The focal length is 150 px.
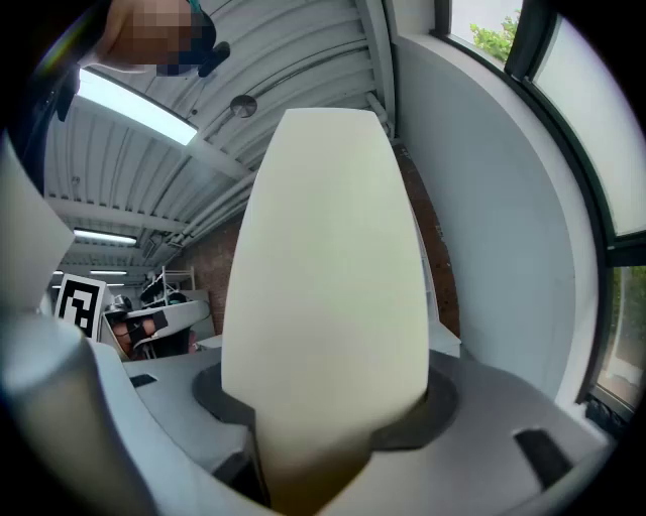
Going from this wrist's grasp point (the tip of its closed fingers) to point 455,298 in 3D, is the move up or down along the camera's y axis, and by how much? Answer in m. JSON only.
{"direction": "down", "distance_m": 0.356}

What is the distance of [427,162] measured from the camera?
1161 millimetres

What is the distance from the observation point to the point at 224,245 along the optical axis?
234.0 centimetres

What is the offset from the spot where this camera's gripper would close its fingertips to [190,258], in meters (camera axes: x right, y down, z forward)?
(-3.030, -0.028, 2.717)

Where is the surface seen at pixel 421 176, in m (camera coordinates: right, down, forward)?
(1.070, -0.884, 1.387)

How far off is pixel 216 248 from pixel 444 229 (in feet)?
10.932

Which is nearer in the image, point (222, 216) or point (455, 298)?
point (455, 298)

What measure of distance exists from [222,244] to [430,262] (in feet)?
9.872

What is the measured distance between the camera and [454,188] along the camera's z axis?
91.5 centimetres

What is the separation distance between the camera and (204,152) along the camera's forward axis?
1.198 m

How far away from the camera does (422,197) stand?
1388mm

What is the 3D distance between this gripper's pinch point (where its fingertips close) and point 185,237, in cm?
358.9

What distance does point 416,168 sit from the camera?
1.423 metres

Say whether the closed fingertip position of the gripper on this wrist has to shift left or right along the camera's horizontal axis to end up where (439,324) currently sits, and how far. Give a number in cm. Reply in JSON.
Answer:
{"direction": "right", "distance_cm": 89.8}

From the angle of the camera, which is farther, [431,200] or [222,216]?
[222,216]

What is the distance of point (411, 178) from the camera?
4.723ft

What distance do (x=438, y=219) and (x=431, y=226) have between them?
0.111m

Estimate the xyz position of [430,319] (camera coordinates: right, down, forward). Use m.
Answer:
(0.840, 0.493, 1.005)

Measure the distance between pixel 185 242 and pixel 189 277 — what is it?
77.3cm

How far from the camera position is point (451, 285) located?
4.023 feet

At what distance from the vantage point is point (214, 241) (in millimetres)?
2475

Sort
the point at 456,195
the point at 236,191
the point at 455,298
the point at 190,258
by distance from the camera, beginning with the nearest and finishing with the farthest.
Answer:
the point at 456,195 → the point at 455,298 → the point at 236,191 → the point at 190,258

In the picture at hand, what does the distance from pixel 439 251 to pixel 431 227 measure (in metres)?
0.257

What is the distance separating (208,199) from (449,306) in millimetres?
3728

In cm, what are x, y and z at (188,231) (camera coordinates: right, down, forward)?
(-243.8, -47.2, 219.6)

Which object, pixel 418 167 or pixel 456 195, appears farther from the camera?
pixel 418 167

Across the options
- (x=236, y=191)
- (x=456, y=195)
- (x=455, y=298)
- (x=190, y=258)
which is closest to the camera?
(x=456, y=195)
